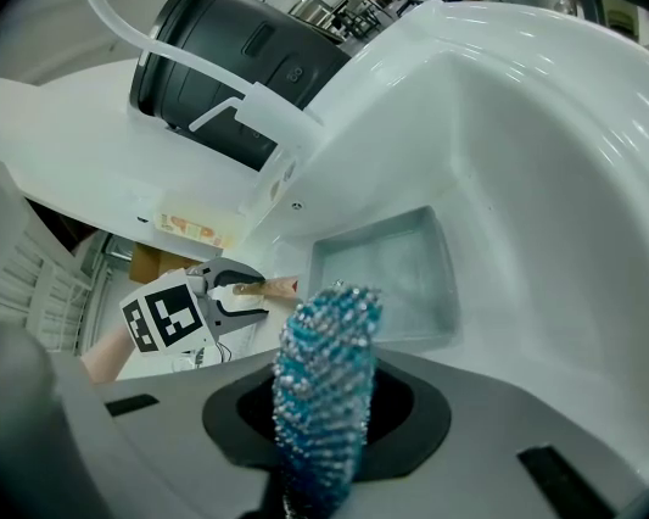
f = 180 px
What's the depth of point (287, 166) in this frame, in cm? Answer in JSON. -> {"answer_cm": 29.8}
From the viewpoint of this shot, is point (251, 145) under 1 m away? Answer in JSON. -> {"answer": true}
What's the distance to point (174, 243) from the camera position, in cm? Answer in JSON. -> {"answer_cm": 113.7}
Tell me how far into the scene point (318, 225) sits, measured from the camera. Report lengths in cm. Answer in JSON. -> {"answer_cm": 34.6}
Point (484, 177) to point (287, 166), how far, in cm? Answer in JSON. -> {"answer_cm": 29.1}
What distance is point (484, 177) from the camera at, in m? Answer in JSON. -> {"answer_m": 0.156}
